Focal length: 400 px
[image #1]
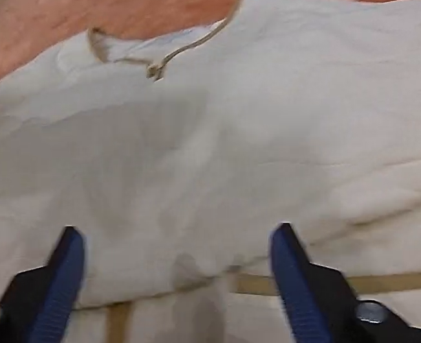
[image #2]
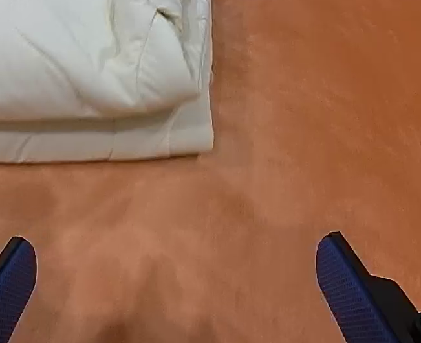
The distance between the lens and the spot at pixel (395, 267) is 9.2 inches.
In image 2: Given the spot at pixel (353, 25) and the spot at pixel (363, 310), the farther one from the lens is the spot at pixel (353, 25).
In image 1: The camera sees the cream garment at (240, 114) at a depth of 10.1 inches.
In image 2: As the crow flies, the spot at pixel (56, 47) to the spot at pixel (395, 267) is 9.5 inches.
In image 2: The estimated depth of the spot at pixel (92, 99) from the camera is 8.0 inches.
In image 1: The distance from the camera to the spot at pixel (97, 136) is 11.2 inches.
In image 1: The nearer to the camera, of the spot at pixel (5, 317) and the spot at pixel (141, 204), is the spot at pixel (5, 317).
